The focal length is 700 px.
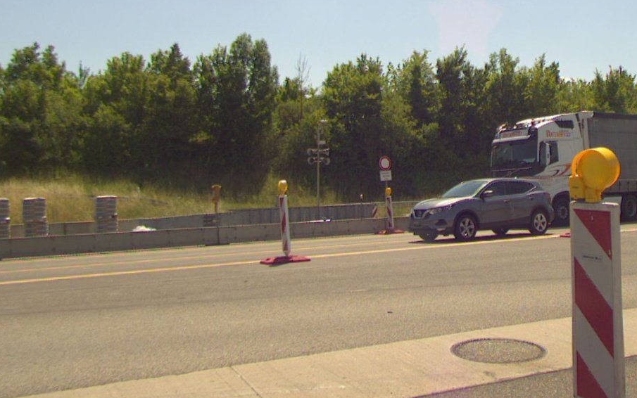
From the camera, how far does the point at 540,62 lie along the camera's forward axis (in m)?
56.9

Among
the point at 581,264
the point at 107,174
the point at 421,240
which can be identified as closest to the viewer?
the point at 581,264

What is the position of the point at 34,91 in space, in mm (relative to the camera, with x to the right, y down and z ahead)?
(-18644, -6972, 48650)

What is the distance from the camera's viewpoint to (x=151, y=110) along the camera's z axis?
50986mm

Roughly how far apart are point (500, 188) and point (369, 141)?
3454cm

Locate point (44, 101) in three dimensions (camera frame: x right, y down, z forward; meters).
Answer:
(-18.14, -6.37, 49.13)

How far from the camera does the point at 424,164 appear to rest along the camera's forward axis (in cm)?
5273

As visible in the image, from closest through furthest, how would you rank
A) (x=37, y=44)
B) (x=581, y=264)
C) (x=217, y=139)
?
1. (x=581, y=264)
2. (x=217, y=139)
3. (x=37, y=44)

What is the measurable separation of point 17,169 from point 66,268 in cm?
3490

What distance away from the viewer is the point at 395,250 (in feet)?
48.7

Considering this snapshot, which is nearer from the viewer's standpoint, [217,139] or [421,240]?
[421,240]

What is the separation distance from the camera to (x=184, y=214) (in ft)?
105

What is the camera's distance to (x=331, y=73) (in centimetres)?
5731

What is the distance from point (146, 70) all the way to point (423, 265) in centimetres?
4374

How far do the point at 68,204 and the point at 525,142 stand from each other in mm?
21119

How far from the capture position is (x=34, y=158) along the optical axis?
46889mm

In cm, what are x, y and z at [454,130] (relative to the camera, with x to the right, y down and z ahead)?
(1085, -525, 5456)

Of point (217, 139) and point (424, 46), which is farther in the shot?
point (424, 46)

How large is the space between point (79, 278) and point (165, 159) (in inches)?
1551

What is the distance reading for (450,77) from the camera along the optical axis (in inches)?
2170

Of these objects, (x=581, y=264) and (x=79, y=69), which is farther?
(x=79, y=69)

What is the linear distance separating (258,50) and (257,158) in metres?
7.70

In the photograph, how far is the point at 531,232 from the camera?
762 inches
